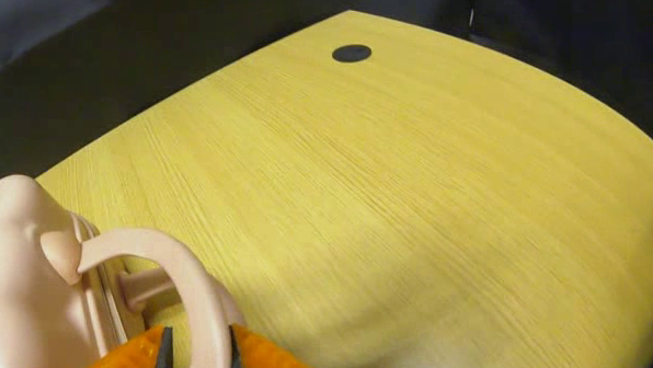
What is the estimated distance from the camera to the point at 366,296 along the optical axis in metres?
0.210

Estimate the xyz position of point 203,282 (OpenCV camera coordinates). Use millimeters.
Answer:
(-43, 41, 116)

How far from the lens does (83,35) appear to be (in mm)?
270

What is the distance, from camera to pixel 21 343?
75 mm

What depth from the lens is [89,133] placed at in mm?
344

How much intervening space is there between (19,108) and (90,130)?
98mm

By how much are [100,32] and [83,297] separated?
0.324 m

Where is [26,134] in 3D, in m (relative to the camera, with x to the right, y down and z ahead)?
(-0.340, -0.070, 0.288)

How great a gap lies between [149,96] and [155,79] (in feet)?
0.089

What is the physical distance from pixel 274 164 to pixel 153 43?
22.2 cm

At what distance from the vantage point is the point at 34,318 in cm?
8.6

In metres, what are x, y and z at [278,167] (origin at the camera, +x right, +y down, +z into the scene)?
(-0.042, -0.017, 0.305)

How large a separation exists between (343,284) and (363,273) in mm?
15

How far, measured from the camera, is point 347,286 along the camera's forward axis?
0.217 m

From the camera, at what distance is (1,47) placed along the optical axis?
21.3 centimetres

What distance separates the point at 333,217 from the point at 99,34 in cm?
32.0

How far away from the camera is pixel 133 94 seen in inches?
14.01

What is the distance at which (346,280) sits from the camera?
220mm
